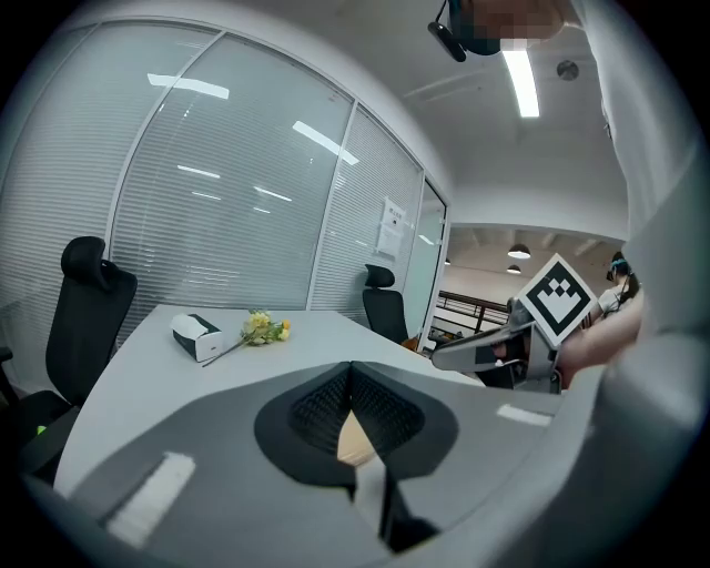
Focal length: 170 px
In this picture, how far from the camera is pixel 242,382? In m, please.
Approx. 0.320 meters
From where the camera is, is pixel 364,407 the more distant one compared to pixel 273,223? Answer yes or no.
No
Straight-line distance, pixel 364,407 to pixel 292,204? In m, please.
Approx. 0.979 meters
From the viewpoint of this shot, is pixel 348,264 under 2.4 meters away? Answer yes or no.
Yes
